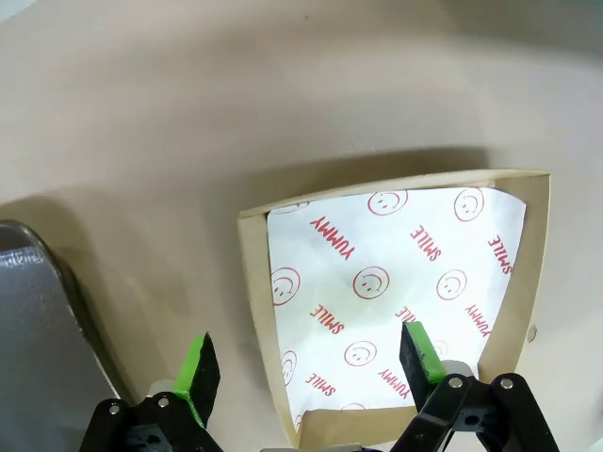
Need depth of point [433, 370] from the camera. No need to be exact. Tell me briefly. I'd estimate 10cm.
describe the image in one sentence A gripper with black and green fingers is over an open cardboard box lined with white paper printed with red smiley faces and words, with a dark metallic-looking tray or pan partly visible at the left.
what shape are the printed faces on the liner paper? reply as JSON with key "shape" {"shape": "round"}
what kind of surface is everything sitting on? plain beige-grey surface
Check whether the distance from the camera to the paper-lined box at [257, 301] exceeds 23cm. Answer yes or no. no
